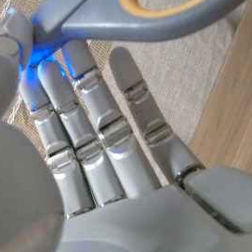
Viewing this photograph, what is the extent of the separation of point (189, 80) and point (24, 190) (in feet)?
1.719

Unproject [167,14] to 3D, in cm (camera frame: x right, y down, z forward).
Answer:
(1.3, -3.5, 8.0)

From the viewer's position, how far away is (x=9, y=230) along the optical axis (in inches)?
1.48

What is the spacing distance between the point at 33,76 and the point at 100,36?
0.165 feet

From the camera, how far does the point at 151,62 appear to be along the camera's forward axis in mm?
522

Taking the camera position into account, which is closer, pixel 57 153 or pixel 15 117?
pixel 57 153

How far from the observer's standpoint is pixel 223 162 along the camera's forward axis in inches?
13.99

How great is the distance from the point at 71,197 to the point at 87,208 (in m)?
0.011

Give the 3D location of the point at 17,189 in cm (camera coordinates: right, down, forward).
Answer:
(-2.5, 1.4, 4.4)

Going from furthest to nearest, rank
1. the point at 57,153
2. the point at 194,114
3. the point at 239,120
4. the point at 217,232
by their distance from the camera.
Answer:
the point at 194,114
the point at 239,120
the point at 57,153
the point at 217,232

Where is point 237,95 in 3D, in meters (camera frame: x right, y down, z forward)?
(0.189, -0.046, 0.413)

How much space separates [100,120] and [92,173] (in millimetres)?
30

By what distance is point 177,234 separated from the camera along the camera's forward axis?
2.47 inches

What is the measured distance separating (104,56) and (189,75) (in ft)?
0.661

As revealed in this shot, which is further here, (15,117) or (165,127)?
(15,117)

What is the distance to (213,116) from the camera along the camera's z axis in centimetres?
46.1

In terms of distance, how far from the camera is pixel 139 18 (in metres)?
0.083

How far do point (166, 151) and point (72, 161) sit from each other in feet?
0.185

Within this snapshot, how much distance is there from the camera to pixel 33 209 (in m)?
0.043

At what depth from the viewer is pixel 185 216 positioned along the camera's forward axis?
0.230ft

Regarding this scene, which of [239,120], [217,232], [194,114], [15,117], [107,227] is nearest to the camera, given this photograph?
[217,232]

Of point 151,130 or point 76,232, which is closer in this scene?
point 76,232

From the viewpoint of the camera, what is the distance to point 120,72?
0.443 ft
